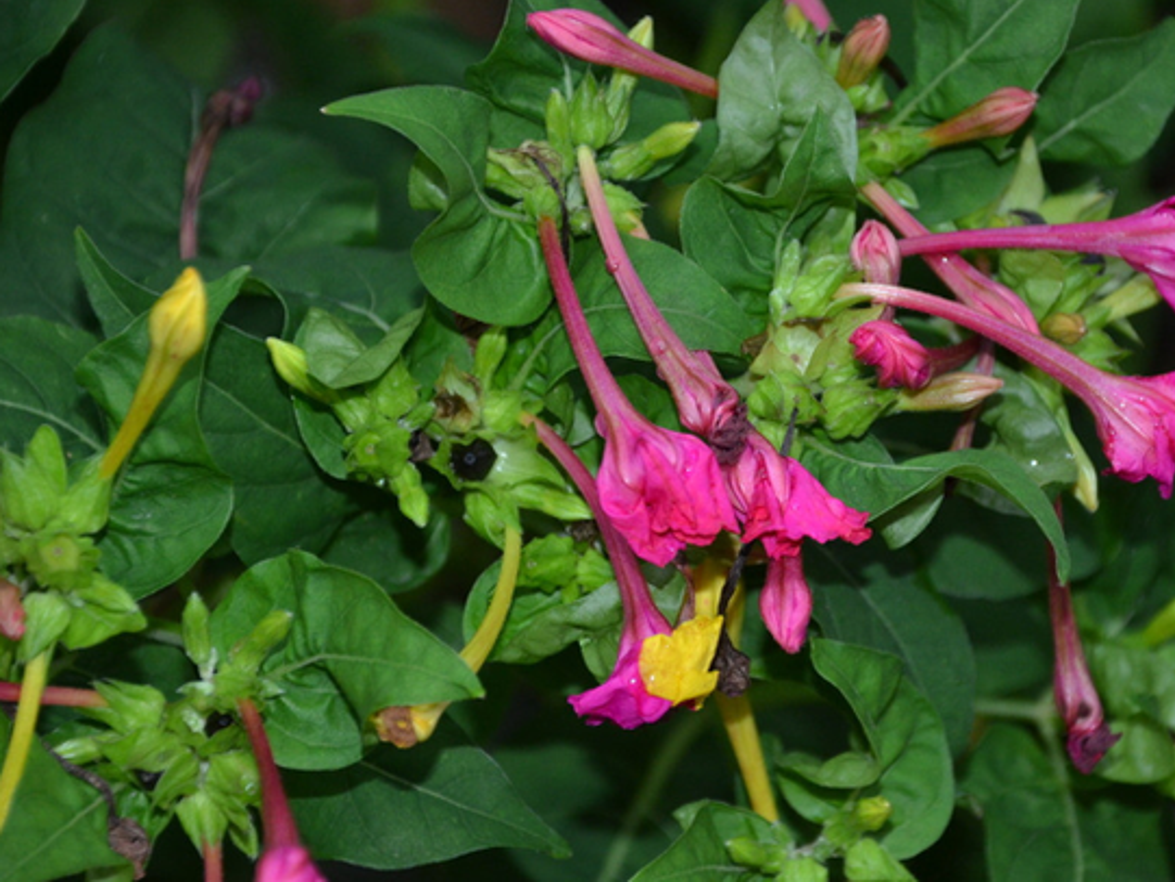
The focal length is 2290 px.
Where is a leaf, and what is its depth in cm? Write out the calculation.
Location: (159, 461)
Opposite edges: (159, 587), (207, 283)
Span in pixels = √((207 − 159)² + (587 − 283)²) = 308 px
Actual span ≈ 3.5 cm
Distance from the camera = focal length × actual span / span in pixels = 2290 × 3.5 / 308 = 26.0 cm
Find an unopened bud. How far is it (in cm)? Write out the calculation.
Location: (163, 359)
Opposite edges: (109, 476), (200, 276)
Span in pixels = √((200 − 109)² + (476 − 276)²) = 220 px
Actual span ≈ 2.3 cm
Distance from the camera = focal length × actual span / span in pixels = 2290 × 2.3 / 220 = 23.9 cm
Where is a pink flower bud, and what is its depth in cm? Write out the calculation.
Location: (613, 48)
Opposite edges: (526, 16), (717, 90)
Span in pixels = √((717 − 526)² + (90 − 16)²) = 205 px
Actual span ≈ 2.4 cm
Distance from the camera = focal length × actual span / span in pixels = 2290 × 2.4 / 205 = 26.8 cm
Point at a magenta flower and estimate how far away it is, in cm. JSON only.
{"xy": [1152, 244], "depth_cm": 27.6}
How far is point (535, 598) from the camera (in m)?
0.270
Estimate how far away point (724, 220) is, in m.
0.270
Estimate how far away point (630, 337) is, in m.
0.263
